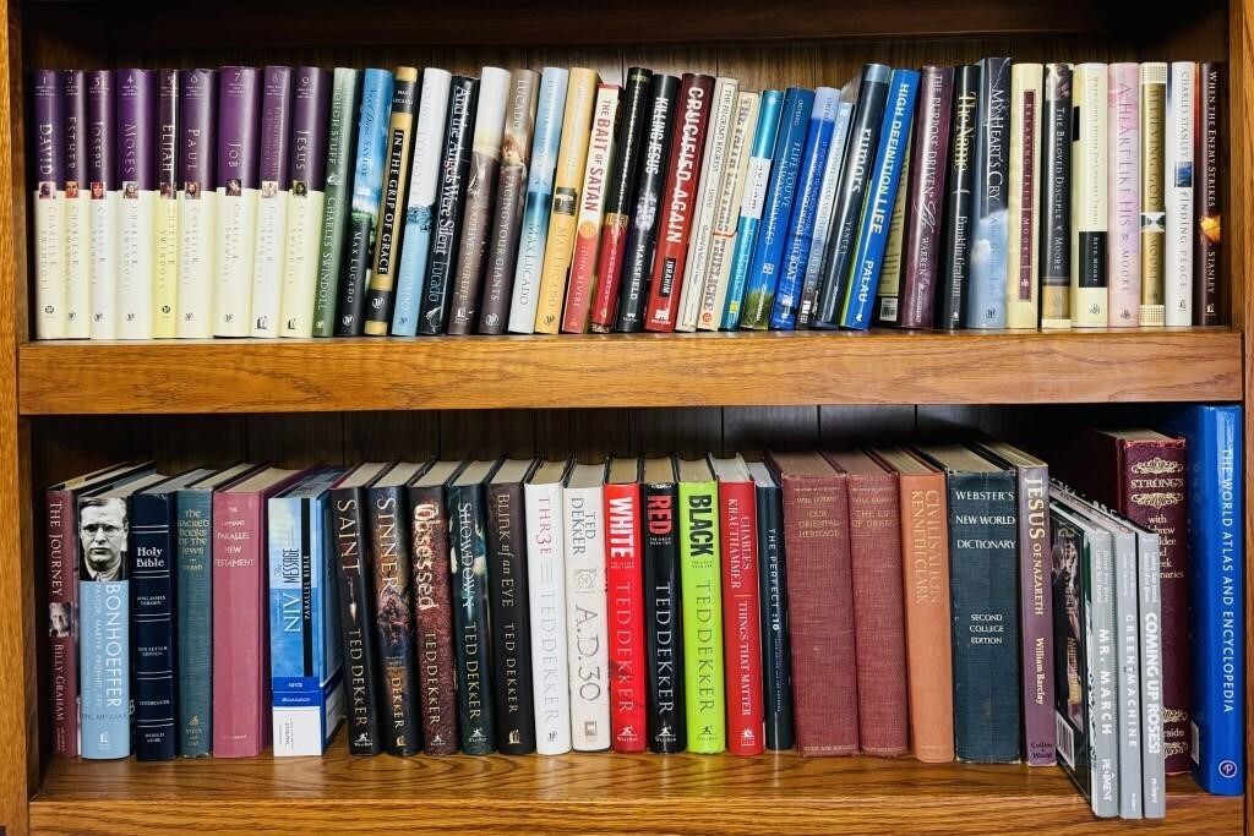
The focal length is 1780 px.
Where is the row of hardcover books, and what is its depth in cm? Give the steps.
Position in the image: (627, 198)
Opposite edges: (39, 207), (1215, 198)
Span in the image = sqrt((1215 - 39)**2 + (207 - 198)**2) = 1176 px
Physical span ~ 100.7 cm
Distance = focal length * physical span / span in the image = 1780 * 100.7 / 1176 = 152.4 cm
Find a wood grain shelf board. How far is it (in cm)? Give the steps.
Position in the image: (632, 372)
Opposite edges: (27, 381), (1238, 364)
Span in the image = sqrt((1238 - 27)**2 + (381 - 364)**2) = 1211 px
Physical span ~ 99.0 cm
Distance = focal length * physical span / span in the image = 1780 * 99.0 / 1211 = 145.5 cm
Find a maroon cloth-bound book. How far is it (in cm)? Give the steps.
Position in the image: (1160, 511)
Opposite edges: (1119, 430), (1188, 769)
Span in the image = sqrt((1188 - 1119)**2 + (769 - 430)**2) = 346 px
Physical span ~ 28.5 cm
Distance = focal length * physical span / span in the image = 1780 * 28.5 / 346 = 146.6 cm
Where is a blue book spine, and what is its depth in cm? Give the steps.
Position in the image: (1216, 594)
Opposite edges: (1209, 406), (1220, 793)
Span in the image = sqrt((1220 - 1209)**2 + (793 - 406)**2) = 387 px
Physical span ~ 31.4 cm
Distance = focal length * physical span / span in the image = 1780 * 31.4 / 387 = 144.4 cm
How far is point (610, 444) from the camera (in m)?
1.786
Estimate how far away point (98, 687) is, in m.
1.529
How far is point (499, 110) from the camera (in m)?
1.526
